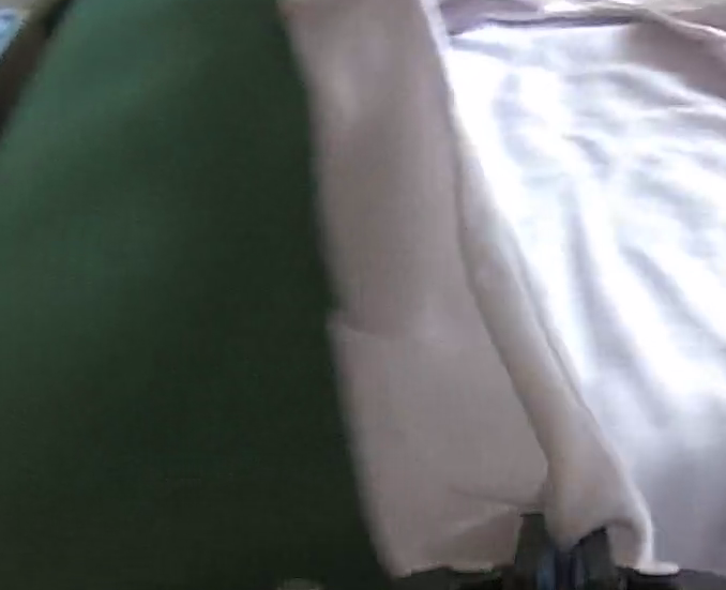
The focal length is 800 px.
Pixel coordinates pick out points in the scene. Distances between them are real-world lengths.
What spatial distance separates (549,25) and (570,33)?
18 mm

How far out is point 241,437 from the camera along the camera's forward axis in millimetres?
259

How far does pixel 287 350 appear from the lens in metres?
0.282

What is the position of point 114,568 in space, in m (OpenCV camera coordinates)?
(-0.083, 0.083, 0.235)

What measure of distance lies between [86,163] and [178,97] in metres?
0.065

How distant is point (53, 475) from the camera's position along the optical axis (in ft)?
0.883

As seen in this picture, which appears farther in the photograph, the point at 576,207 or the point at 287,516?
the point at 576,207

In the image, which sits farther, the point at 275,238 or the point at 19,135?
the point at 19,135

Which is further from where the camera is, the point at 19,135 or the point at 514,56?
the point at 19,135

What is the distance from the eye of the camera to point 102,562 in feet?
0.781

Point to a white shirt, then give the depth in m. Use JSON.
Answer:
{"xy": [656, 227], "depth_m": 0.269}

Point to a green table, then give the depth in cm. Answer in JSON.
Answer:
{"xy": [121, 313], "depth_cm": 32.1}

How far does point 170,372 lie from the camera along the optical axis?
28.9 cm

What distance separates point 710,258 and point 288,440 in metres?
0.155

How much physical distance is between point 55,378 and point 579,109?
0.816 ft

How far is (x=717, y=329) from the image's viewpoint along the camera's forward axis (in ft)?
0.744

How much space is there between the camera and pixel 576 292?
0.250 meters

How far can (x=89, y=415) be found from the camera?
28.5 centimetres

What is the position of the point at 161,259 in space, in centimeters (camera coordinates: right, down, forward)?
(-8.8, -1.6, 33.9)
